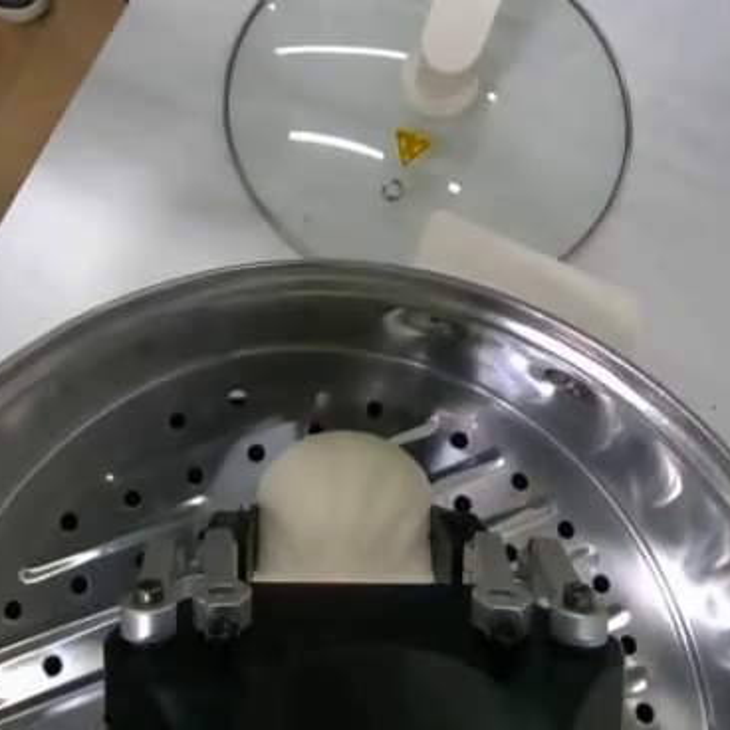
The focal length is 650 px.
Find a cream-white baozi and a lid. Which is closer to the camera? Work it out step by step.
Cream-white baozi: at (348, 506), depth ≈ 23.0 cm
Lid: at (324, 121), depth ≈ 44.5 cm
Compare the depths: 23.0 < 44.5
Closer to the camera: cream-white baozi
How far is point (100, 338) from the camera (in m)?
0.189
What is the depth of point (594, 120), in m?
0.452
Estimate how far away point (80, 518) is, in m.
0.241
